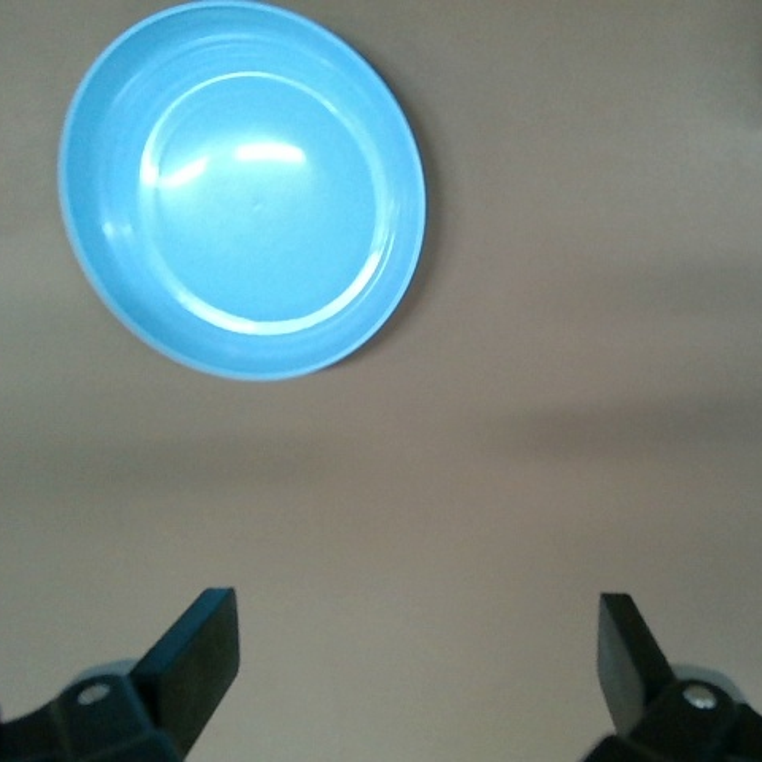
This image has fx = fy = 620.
Q1. How far ahead of your fingertips is the blue plate seen at (243,186), counting only the way the gripper faces?
[A] 11 cm [B] 6 cm [C] 20 cm
A1. [C] 20 cm

Q2. Move the end effector until it points at the blue plate seen at (243,186) — how far in each direction, sideways and vertical?
[A] 11 cm right, 15 cm down [B] 11 cm left, 15 cm up [C] 11 cm right, 15 cm up [D] 11 cm left, 15 cm down
A2. [B] 11 cm left, 15 cm up

